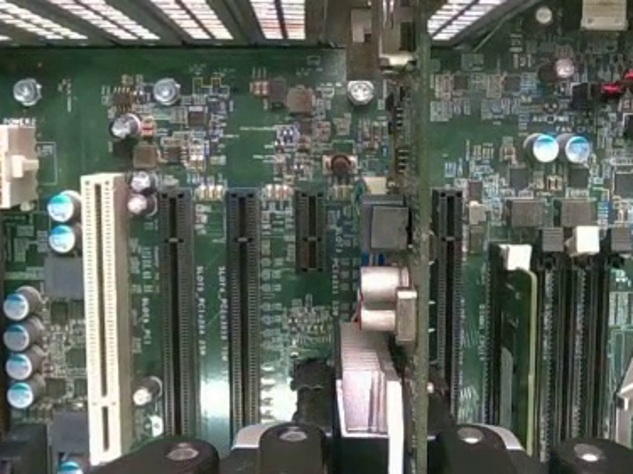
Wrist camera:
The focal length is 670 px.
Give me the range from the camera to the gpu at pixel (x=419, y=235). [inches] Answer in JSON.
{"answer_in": 4.6}

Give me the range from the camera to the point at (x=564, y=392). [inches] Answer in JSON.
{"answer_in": 8.3}

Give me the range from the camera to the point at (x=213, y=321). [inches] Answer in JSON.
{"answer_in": 8.3}

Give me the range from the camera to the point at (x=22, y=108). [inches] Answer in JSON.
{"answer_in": 7.9}

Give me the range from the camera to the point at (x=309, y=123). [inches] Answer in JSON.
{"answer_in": 7.9}

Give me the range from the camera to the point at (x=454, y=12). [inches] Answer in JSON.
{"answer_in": 5.7}

